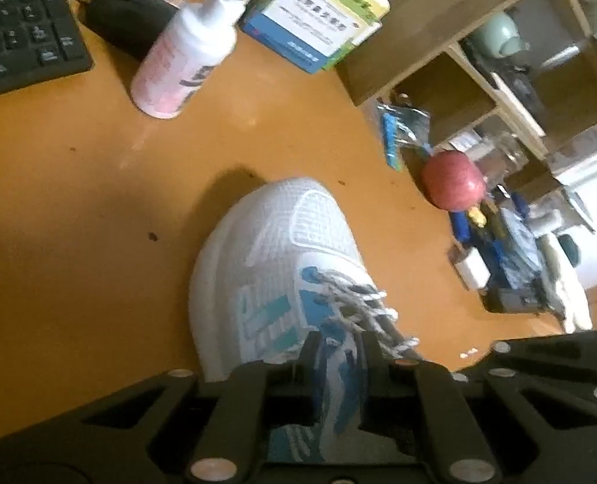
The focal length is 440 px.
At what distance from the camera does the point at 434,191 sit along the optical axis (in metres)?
0.521

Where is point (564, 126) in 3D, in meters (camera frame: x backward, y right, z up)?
(-0.631, 0.454, 0.202)

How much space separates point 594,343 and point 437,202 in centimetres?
38.4

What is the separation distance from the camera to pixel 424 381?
0.305 ft

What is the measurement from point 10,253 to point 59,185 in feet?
0.174

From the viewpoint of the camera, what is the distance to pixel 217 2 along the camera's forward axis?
23.2 cm

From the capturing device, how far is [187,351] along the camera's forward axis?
238 millimetres

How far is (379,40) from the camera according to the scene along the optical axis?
0.507 metres

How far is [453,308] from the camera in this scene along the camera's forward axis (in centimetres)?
46.5

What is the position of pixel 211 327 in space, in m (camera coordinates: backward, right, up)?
(-0.231, -0.048, -0.046)

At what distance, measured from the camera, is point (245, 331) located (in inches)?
8.46

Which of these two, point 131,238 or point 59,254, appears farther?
point 131,238

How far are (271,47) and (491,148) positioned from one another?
0.348 m

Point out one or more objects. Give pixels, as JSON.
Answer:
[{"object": "wooden organizer", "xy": [516, 10]}]

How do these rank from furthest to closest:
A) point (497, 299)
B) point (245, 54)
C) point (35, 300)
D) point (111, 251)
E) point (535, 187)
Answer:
point (535, 187), point (497, 299), point (245, 54), point (111, 251), point (35, 300)

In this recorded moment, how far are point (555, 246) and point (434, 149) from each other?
1.234 feet

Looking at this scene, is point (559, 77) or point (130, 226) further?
point (559, 77)

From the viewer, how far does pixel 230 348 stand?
216mm
